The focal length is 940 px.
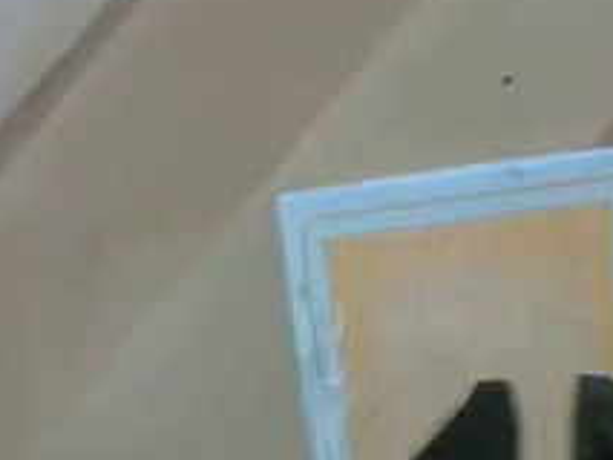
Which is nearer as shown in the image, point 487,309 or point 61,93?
point 487,309

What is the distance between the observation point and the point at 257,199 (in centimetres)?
18.5

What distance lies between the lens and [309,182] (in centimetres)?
18.2

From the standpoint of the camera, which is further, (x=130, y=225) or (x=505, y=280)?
(x=130, y=225)

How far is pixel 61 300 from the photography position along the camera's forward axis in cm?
19.7

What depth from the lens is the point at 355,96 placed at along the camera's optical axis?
180 mm

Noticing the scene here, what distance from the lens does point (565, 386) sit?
0.549ft

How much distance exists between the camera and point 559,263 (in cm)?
16.7

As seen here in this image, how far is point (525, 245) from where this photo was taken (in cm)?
16.9

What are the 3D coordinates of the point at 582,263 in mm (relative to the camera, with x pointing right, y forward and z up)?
(51, 166, -6)

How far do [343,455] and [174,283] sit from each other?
0.05 meters

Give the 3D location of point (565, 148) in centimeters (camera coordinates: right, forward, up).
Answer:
(4.8, 16.8, 1.5)

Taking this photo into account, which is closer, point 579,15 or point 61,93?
point 579,15

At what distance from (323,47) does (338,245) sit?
38 millimetres

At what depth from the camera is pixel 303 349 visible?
182 mm

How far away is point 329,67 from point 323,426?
0.07m

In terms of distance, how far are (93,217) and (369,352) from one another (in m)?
0.06

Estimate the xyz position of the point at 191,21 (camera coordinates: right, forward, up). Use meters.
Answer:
(-0.021, 0.189, 0.041)

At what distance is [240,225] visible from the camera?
18.6cm

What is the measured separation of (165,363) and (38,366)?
0.088 ft

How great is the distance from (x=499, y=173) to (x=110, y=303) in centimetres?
8.1
